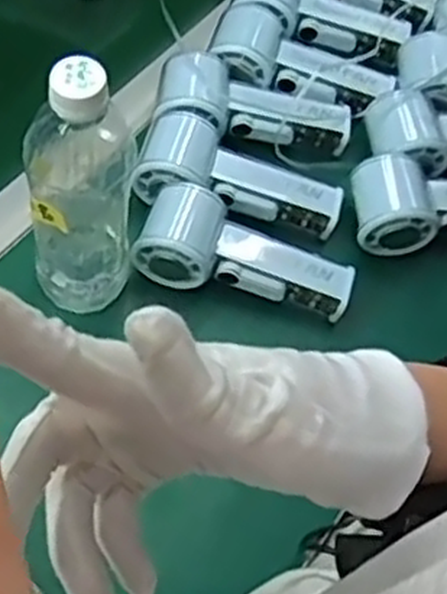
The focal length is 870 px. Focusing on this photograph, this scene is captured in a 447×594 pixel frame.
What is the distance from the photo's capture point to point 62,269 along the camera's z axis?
0.575m

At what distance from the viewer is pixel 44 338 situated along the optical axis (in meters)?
0.235

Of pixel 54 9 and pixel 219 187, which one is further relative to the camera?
pixel 54 9

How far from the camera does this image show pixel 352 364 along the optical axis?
0.281m

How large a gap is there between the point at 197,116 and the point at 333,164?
0.406 ft

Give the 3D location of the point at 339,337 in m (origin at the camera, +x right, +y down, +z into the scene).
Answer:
(0.090, 0.031, 0.689)

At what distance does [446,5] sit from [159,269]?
360mm

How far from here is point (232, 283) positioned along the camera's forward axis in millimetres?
622

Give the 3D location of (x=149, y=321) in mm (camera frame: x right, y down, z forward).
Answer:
(-18, 6, 213)

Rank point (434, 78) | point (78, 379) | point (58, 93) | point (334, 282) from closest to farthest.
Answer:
point (78, 379), point (58, 93), point (334, 282), point (434, 78)

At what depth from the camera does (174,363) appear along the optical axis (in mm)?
216

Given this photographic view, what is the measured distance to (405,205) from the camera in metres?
0.626

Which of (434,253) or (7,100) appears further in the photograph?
(7,100)

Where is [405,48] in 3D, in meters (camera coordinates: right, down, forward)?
(0.152, -0.208, 0.725)

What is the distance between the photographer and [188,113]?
64.7cm

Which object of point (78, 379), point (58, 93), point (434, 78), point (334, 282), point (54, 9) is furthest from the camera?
point (54, 9)

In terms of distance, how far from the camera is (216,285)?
24.66 inches

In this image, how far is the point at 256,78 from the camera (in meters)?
0.697

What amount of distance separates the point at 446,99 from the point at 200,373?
54.3cm

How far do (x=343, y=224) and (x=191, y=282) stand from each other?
0.127m

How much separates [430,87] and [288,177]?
5.57 inches

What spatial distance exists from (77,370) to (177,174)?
400 mm
